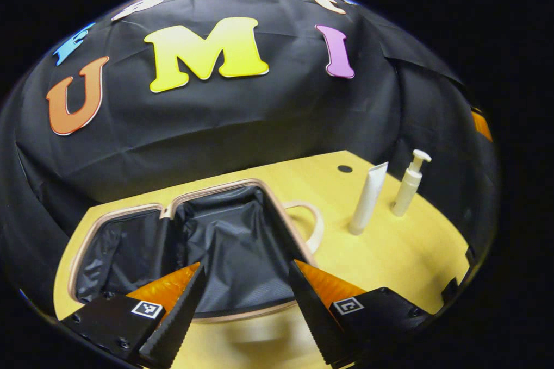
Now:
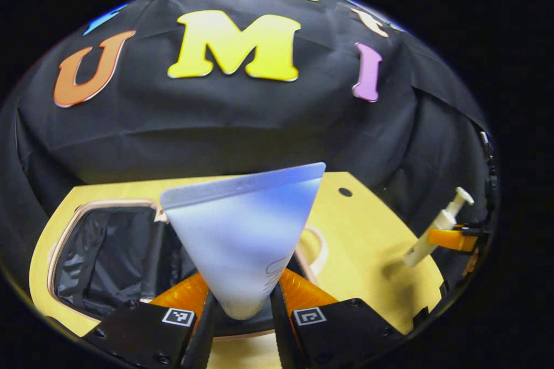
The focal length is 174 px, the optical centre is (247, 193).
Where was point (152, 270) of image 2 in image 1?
[157, 262]
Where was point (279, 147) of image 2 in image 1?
[269, 138]
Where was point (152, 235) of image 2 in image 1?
[158, 231]
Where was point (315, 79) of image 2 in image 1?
[286, 68]
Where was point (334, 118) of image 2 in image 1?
[316, 101]
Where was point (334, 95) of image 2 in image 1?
[309, 79]
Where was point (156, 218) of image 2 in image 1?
[161, 216]
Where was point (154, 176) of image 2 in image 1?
[160, 184]
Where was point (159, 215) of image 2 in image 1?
[164, 213]
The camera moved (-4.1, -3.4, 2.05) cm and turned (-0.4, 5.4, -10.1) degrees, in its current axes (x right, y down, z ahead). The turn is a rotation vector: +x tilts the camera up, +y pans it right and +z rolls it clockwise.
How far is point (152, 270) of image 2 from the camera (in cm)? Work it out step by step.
Same point in image 1: (157, 262)
Lens distortion: too large to triangulate
Depth by eye ≈ 19.4 cm
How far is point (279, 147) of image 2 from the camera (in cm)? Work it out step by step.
Same point in image 1: (269, 138)
Lens distortion: too large to triangulate
Depth by eye ≈ 51.9 cm
